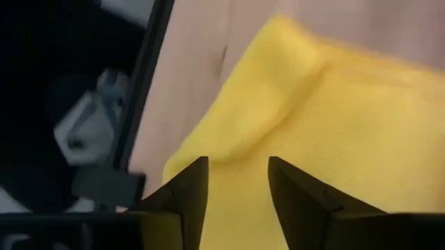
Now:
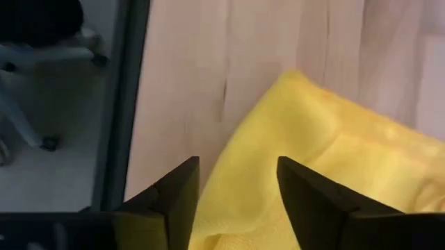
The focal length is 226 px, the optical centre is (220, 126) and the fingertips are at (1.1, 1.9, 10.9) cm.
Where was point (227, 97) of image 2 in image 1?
[225, 60]
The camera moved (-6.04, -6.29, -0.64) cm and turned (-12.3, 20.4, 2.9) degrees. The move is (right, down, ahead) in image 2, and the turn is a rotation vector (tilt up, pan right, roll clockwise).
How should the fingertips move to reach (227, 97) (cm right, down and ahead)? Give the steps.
Same point in image 1: (225, 60)
Lens distortion: small
Without the rotation = (225, 60) rotated by (12.3, -20.4, -2.9) degrees = (132, -2)
Disparity in y = -2 - 97 = -99 px
Pixels from centre = -2 - 126 = -128 px
Depth = (focal length * move down - pixels from centre * move ahead) / disparity = (226 * (-6.29) - (-128) * (-0.64)) / (-99) = (-1421.54 - 81.92) / (-99) = -1503.46 / (-99) = 15.2 cm
Right of the camera = (x - centre x) * depth / focal length = (227 - 220) * 15.2 / 226 = 0.5 cm
Down from the camera = (y - centre y) * depth / focal length = (97 - 126) * 15.2 / 226 = -2.0 cm
From the fingertips = (right, down, depth) - fingertips = (0.5, -2.0, 15.2) - (1.1, 1.9, 10.9) = (-0.6, -3.9, 4.3) cm
Between the fingers? no
